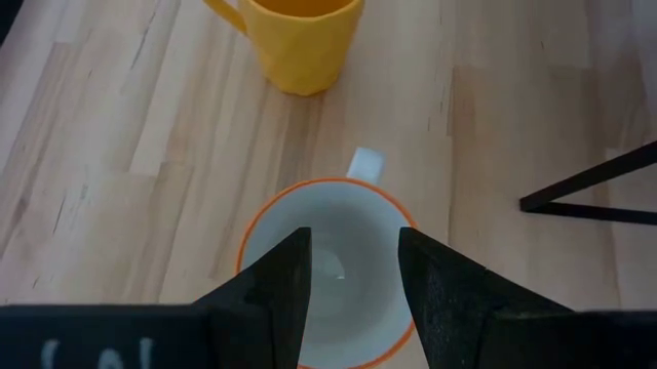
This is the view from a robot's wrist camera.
In the image from the wrist camera, what shift lines the gripper up on the orange lip? Answer: Left: 0.0 inches / up: 0.2 inches
Which one is the hand closer to, the yellow-patterned mug @ (300, 31) or the orange-rimmed mug @ (359, 321)? Answer: The orange-rimmed mug
Given the gripper's current pointing direction, how far ahead of the fingertips is the orange lip? Answer: 2.1 inches
